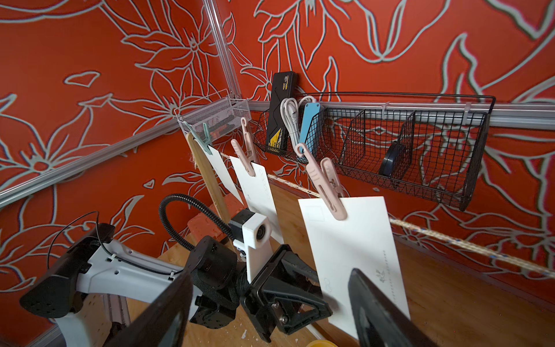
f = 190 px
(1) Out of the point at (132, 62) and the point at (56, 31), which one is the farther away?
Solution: point at (132, 62)
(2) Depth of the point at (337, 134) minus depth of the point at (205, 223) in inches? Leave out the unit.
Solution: -7.0
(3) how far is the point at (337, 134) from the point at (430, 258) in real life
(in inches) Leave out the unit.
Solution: 16.5
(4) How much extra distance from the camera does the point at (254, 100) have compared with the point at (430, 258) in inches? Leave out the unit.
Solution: 12.0
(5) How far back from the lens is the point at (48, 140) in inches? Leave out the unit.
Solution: 21.9
